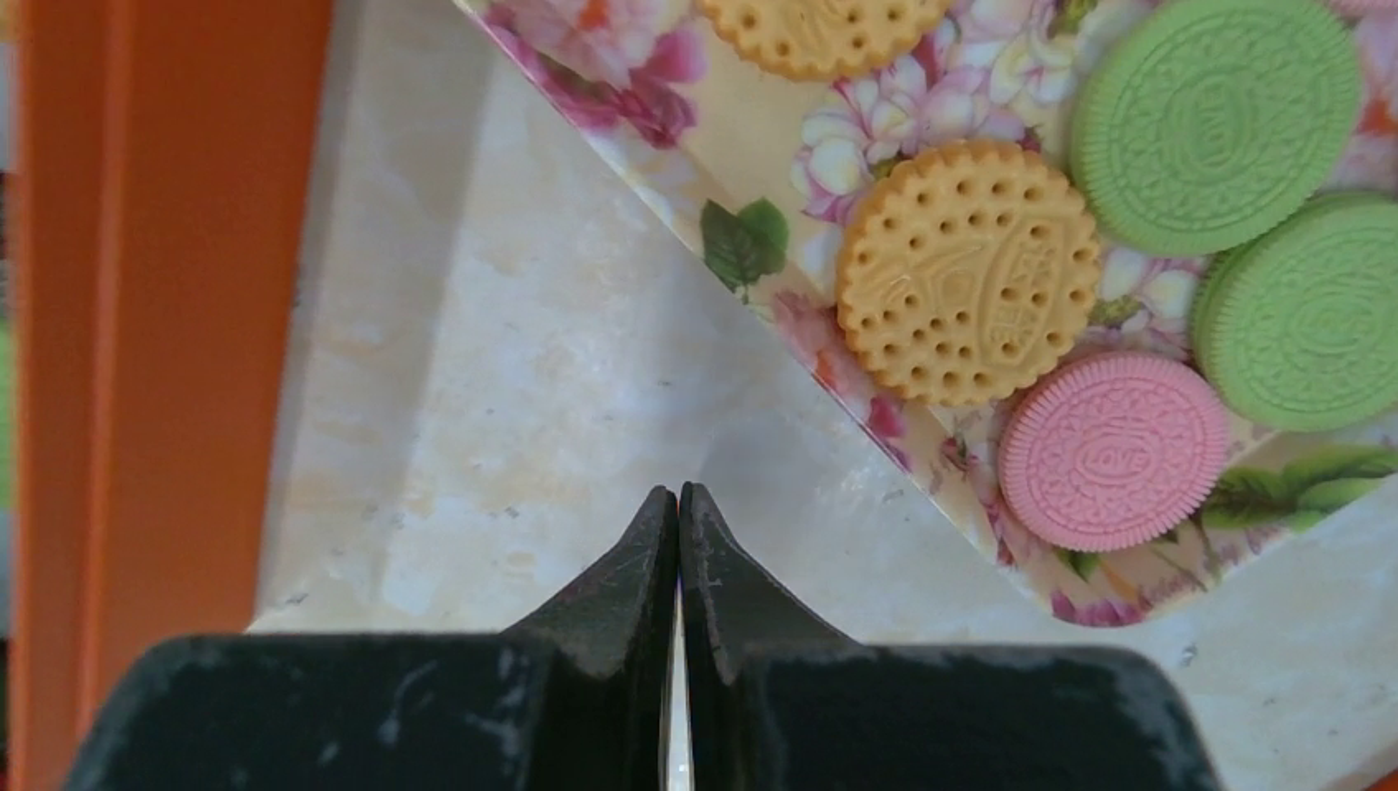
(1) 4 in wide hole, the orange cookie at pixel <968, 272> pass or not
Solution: yes
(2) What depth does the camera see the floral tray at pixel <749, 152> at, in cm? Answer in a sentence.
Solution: The camera is separated from the floral tray at pixel <749, 152> by 13.6 cm.
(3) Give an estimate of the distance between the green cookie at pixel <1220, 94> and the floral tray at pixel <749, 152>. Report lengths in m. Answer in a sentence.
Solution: The distance from the green cookie at pixel <1220, 94> to the floral tray at pixel <749, 152> is 0.081 m.
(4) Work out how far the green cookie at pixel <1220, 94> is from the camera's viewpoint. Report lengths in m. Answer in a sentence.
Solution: Looking through the camera, the green cookie at pixel <1220, 94> is about 0.120 m away.
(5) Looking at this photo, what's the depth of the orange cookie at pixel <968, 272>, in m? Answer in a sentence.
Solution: The orange cookie at pixel <968, 272> sits 0.130 m from the camera.
